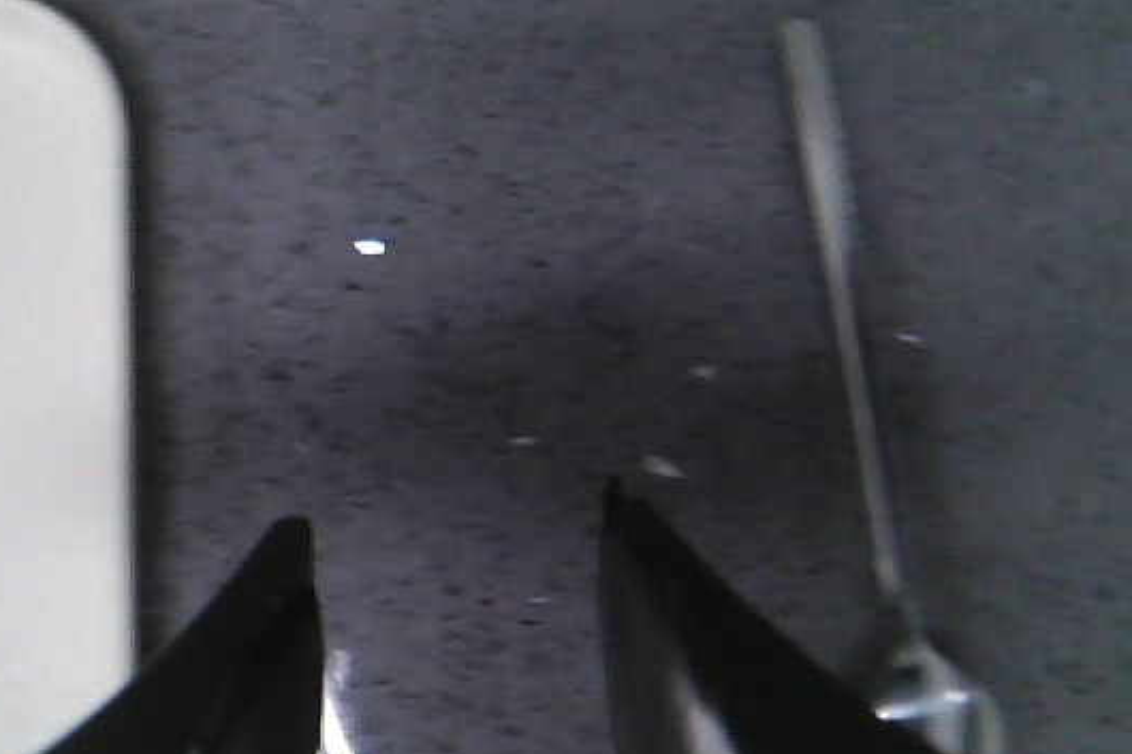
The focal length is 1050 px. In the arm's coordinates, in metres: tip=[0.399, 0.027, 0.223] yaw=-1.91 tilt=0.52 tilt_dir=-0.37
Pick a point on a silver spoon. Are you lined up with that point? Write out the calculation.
Silver spoon: at (851, 359)
Spot straight below the gripper: (455, 532)
Gap right in the picture ≈ 0.086 m
Gap up in the picture ≈ 0.036 m
Picture right, in the arm's axes = (cos(yaw), sin(yaw)) = (cos(-1.91), sin(-1.91)) = (-0.333, -0.943)
Picture up, in the arm's axes = (-sin(yaw), cos(yaw)) = (0.943, -0.333)
Move = gap right × picture right + gap up × picture up = 0.086 × (-0.333, -0.943) + 0.036 × (0.943, -0.333) = (0.005, -0.093) m
Target = tip + move = (0.399, 0.027) + (0.005, -0.093) = (0.404, -0.066) m
Distance to move = √(0.005² + (-0.093)²) = 0.093 m
Lined up (within 0.02 m)? 0.093 ≥ 0.02, so no
